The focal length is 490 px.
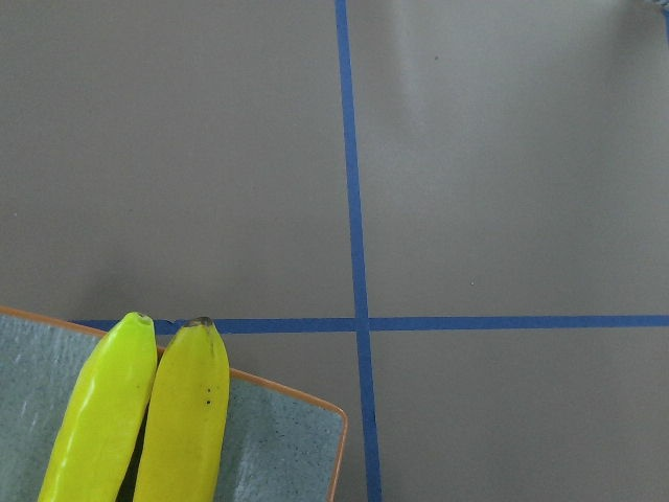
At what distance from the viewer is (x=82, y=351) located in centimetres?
25.5

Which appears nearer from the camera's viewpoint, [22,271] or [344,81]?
[22,271]

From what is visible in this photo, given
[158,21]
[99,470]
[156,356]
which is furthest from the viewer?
[158,21]

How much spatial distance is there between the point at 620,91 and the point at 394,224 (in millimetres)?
313

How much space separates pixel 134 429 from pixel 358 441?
16.0 cm

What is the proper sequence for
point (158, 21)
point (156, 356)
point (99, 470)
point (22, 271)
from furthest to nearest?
point (158, 21)
point (22, 271)
point (156, 356)
point (99, 470)

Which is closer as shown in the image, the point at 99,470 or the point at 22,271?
the point at 99,470

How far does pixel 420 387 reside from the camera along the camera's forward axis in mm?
359

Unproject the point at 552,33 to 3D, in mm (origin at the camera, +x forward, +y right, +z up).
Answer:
(506, 228, 229)

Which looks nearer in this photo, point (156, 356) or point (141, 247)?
point (156, 356)

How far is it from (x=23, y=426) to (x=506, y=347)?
32.7cm

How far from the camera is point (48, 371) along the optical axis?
0.25 meters

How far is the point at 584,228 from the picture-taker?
442 millimetres

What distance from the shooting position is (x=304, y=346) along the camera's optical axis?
34.5 cm

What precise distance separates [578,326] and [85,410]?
1.218ft

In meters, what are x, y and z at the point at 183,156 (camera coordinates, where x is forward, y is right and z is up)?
(0.363, -0.113, 0.073)

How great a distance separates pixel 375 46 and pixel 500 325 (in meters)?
0.27

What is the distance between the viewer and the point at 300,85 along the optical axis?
407mm

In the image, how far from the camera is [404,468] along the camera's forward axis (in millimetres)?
339

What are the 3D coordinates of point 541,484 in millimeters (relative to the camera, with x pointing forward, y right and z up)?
(361, 155, -173)

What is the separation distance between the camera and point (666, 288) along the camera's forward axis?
0.45 metres

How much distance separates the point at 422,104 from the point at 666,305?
0.29 metres

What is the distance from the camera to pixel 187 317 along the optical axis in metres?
0.33
